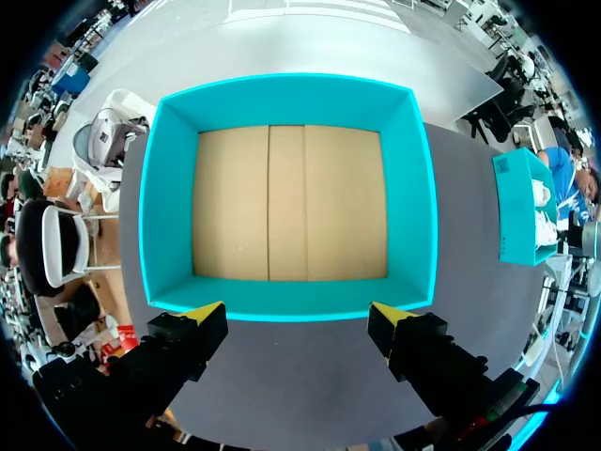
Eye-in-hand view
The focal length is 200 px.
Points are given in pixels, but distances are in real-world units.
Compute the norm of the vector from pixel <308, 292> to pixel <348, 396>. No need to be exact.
~331 millimeters
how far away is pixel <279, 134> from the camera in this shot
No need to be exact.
~331 millimeters
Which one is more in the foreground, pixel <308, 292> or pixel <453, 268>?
Pixel <308, 292>
